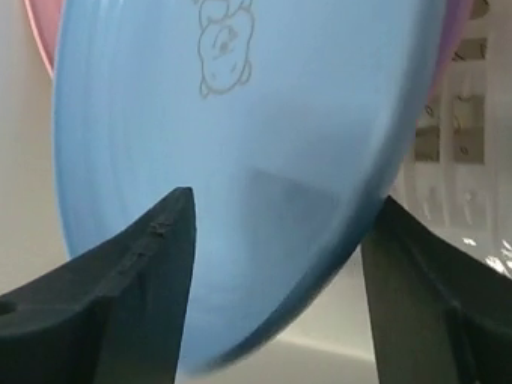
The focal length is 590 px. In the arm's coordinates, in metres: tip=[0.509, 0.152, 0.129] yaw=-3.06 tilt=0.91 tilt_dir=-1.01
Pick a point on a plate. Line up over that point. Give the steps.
Plate: pixel (255, 12)
Spot straight below the gripper: (399, 158)
Gap right in the image ≈ -0.028 m
Gap up in the image ≈ 0.050 m
Image right, in the arm's axes = (cos(yaw), sin(yaw)) = (cos(-3.06), sin(-3.06)) = (-0.997, -0.082)
Image up, in the arm's axes = (-sin(yaw), cos(yaw)) = (0.082, -0.997)
Move = gap right * image right + gap up * image up = -0.028 * (-0.997, -0.082) + 0.050 * (0.082, -0.997) = (0.032, -0.048) m
New position = tip + move = (0.509, 0.152) + (0.032, -0.048) = (0.541, 0.104) m
Length of the move = sqrt(0.032^2 + (-0.048)^2) = 0.058 m
Lined up to begin with (within 0.02 m)? 0.058 >= 0.02, so no
